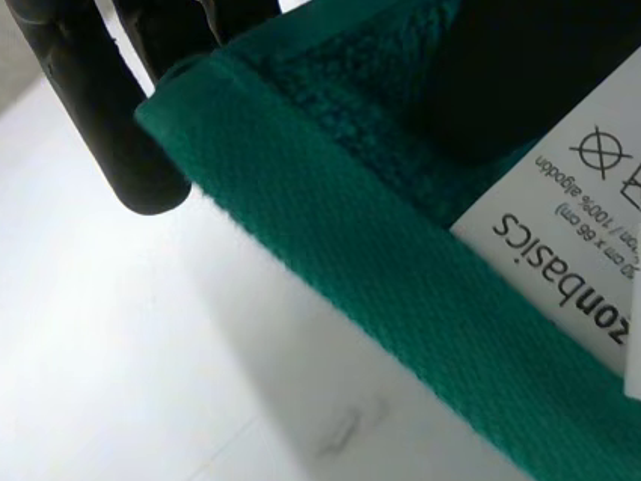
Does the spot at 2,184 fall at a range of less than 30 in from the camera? yes
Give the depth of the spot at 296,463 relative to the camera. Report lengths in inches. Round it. 9 in.
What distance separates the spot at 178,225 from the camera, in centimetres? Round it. Looks like 33 cm.
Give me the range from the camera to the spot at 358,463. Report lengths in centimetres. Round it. Maybe 21 cm.
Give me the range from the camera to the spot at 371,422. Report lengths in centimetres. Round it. It's roughly 21 cm from the lens.
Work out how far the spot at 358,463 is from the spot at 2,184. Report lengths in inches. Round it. Estimated: 17 in.
